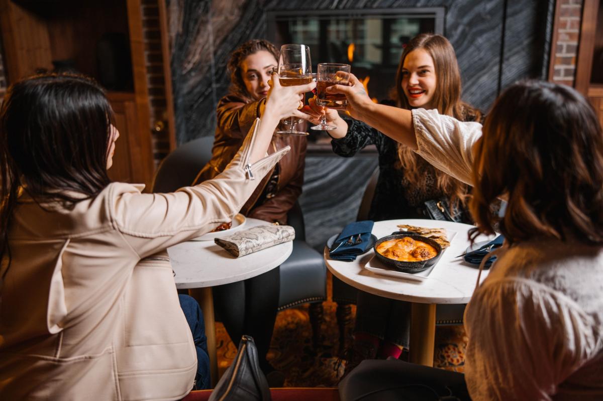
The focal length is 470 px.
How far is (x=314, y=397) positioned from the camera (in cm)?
116

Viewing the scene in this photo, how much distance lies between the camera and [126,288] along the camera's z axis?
39.6 inches

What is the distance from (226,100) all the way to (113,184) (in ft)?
4.50

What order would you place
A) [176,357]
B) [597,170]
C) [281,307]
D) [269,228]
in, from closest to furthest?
[597,170], [176,357], [269,228], [281,307]

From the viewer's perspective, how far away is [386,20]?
329 centimetres

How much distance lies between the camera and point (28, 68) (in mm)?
3416

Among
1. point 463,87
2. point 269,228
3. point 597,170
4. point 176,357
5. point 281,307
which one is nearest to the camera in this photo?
point 597,170

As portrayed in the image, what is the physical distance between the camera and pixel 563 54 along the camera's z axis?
2.98 m

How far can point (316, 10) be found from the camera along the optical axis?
3.16 metres

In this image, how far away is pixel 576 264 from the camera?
78cm

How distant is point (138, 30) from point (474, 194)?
2.85 meters

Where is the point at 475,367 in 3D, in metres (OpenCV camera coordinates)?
(0.32, 0.30, 0.85)

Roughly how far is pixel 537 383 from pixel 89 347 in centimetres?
85

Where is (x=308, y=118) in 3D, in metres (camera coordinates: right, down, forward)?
(0.02, -0.27, 1.57)

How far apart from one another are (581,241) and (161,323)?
2.81ft

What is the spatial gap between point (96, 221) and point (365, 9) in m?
2.72

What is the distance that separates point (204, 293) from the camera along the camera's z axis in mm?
1598

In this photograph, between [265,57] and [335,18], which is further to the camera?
[335,18]

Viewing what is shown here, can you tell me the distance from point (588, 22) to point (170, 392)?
318 cm

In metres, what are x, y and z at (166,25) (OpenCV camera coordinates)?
(-0.90, -1.16, 3.10)

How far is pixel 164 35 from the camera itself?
3096 mm

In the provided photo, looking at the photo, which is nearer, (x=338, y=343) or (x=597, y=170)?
(x=597, y=170)
